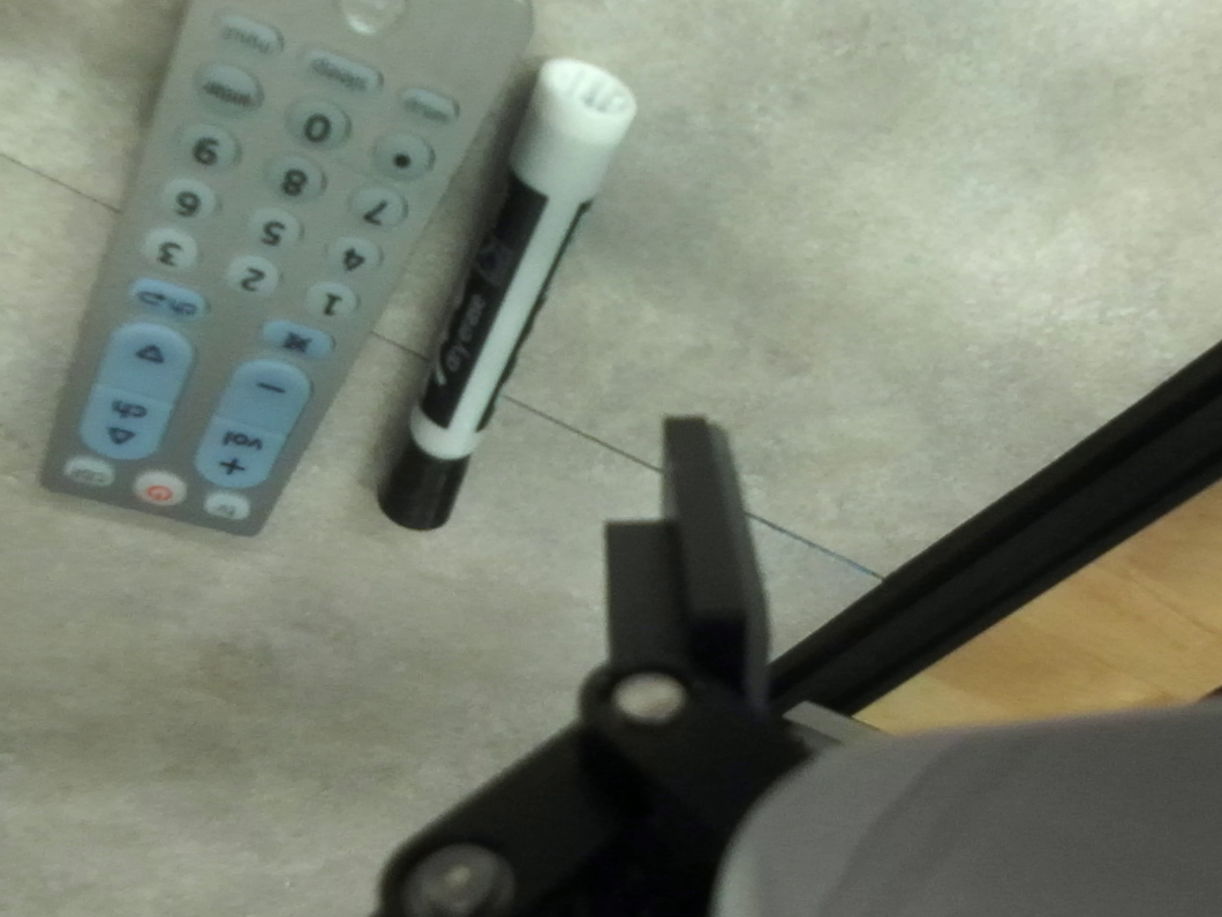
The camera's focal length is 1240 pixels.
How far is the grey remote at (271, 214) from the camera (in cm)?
20.5
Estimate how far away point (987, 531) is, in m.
0.330
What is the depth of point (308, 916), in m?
0.476
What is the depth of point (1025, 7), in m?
0.227
